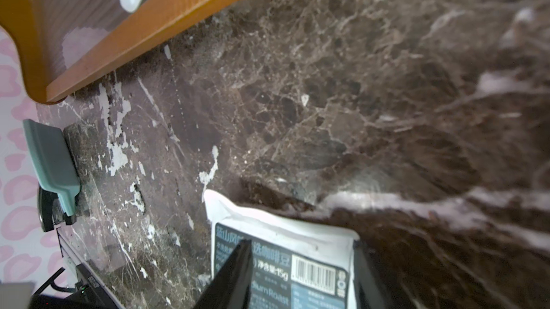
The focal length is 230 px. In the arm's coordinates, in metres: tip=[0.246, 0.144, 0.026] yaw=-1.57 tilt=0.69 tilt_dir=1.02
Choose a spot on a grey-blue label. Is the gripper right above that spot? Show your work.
Grey-blue label: at (286, 303)
Where the gripper would land: (317, 238)
Gap right in the picture ≈ -0.015 m
Gap up in the picture ≈ -0.035 m
Picture right, in the arm's axes = (cos(yaw), sin(yaw)) = (cos(-1.57), sin(-1.57)) = (0.001, -1.000)
Picture up, in the arm's axes = (-sin(yaw), cos(yaw)) = (1.000, 0.001)
Move = gap right · picture right + gap up · picture up = -0.015 · (0.001, -1.000) + (-0.035) · (1.000, 0.001) = (-0.035, 0.015) m
New position = tip + move = (0.246, 0.144) + (-0.035, 0.015) = (0.211, 0.159) m
Length of the move = √((-0.035)² + 0.015²) = 0.038 m
Lined up (within 0.02 m)? 0.038 ≥ 0.02, so no
